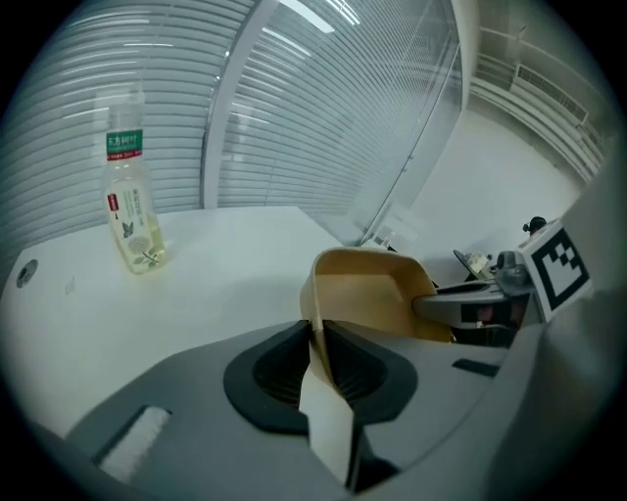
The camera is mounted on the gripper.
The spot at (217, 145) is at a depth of 22.2 centimetres.
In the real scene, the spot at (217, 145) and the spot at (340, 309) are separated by 35.2 centimetres, point to point.
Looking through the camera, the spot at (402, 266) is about 15.3 centimetres away.
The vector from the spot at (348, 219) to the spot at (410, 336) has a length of 76.2 centimetres.
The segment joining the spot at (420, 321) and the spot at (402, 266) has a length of 6.9 centimetres.
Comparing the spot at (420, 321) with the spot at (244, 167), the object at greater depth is the spot at (244, 167).
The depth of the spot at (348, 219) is 84.4 centimetres.
